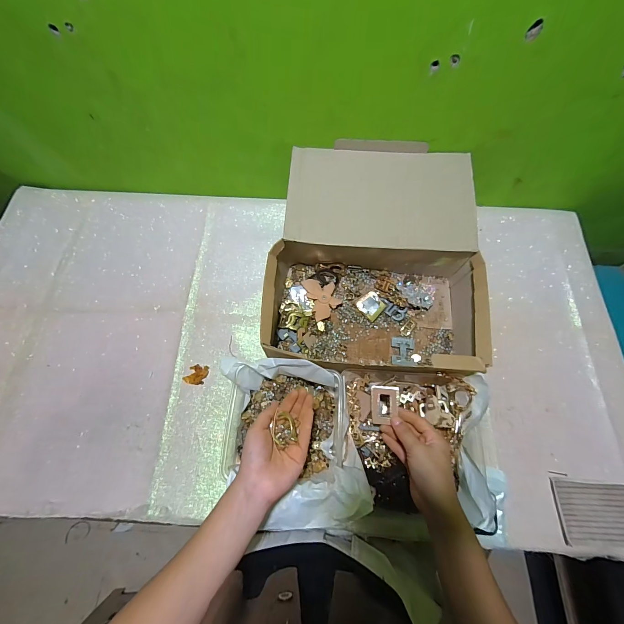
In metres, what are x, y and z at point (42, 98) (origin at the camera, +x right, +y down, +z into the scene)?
(-0.426, -0.337, 0.479)

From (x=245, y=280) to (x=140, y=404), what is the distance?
28.0cm

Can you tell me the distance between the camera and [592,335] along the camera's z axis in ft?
1.733

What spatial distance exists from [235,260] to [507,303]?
0.521 meters

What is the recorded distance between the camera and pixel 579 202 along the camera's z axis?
0.638 meters

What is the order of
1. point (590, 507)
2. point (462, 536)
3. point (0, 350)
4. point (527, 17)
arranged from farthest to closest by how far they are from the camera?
point (0, 350)
point (590, 507)
point (527, 17)
point (462, 536)

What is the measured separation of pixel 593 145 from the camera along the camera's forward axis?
1.677 ft

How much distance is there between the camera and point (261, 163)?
584 mm

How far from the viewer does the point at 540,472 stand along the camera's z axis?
0.463 metres

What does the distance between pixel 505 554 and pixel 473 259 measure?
107.2 centimetres

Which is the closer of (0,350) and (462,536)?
(462,536)

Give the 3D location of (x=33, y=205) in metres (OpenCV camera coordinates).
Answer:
(-0.573, -0.218, 0.623)

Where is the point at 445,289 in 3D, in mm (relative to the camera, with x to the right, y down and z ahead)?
(254, -43, 575)

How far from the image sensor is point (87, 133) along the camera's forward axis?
547 mm

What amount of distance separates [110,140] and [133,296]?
29.1 cm

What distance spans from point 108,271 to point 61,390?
0.229 m

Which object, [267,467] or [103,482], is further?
[103,482]

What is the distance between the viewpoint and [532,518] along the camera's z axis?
0.443 meters

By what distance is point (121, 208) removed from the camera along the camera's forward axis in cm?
63.4

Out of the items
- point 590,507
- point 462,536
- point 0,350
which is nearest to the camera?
point 462,536

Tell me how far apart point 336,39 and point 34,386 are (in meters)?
0.726

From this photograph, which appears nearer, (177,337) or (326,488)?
(326,488)

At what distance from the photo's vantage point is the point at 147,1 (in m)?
0.372
